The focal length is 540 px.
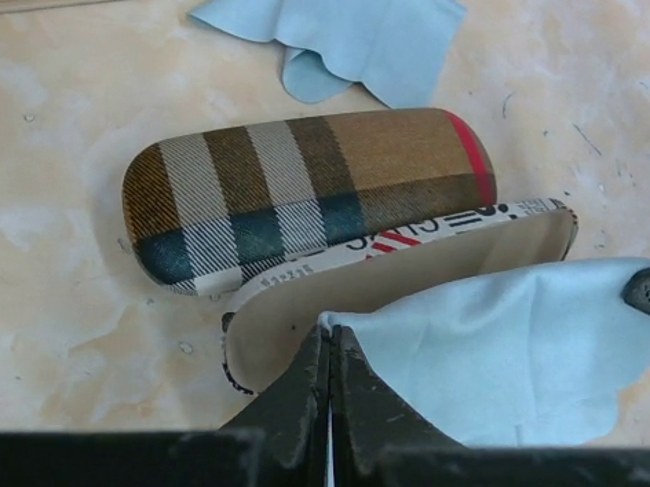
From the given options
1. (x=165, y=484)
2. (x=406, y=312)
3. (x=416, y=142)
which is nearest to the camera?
(x=165, y=484)

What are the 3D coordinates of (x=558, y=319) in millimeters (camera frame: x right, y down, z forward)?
(80, 26, 182)

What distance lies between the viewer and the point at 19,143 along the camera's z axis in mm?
209

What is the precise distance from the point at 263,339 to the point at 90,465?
157mm

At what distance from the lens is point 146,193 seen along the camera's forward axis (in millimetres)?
189

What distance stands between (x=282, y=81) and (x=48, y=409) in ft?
0.55

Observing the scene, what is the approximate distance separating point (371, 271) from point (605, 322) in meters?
0.09

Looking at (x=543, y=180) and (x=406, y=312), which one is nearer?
(x=406, y=312)

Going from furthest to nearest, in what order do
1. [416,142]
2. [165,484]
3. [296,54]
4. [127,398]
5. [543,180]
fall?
[543,180] > [296,54] > [416,142] > [127,398] > [165,484]

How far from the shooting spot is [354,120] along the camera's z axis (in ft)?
0.71

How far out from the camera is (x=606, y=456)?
0.105ft

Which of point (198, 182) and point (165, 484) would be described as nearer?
point (165, 484)

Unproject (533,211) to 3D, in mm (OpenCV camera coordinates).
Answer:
(83, -13, 213)

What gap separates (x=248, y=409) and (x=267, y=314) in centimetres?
9.2

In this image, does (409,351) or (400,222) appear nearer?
(409,351)

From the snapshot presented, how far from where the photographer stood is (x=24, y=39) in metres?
0.22

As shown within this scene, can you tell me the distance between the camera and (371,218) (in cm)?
20.7

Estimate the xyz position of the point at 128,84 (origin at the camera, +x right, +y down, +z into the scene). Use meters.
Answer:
(-0.082, -0.067, 0.229)

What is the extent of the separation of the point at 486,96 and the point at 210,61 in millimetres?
145

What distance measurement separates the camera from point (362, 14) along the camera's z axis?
10.41 inches

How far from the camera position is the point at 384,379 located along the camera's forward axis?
0.522 feet

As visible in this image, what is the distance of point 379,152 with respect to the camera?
216mm

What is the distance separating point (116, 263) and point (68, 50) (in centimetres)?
9.1
